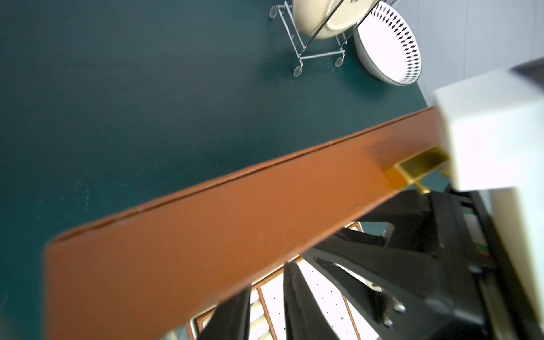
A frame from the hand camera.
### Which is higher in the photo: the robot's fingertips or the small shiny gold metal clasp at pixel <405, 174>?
The small shiny gold metal clasp at pixel <405, 174>.

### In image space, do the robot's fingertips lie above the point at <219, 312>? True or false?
True.

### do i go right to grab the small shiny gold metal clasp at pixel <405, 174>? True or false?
True.

